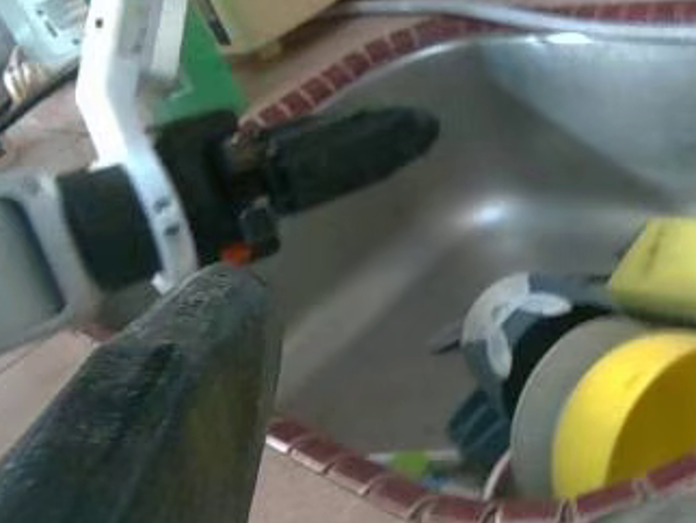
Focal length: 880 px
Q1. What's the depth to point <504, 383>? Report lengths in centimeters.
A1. ~42.0cm

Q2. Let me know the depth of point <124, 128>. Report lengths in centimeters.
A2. ~30.8cm

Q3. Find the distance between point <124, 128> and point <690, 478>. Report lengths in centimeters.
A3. ~21.4cm

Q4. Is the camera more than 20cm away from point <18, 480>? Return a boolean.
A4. False

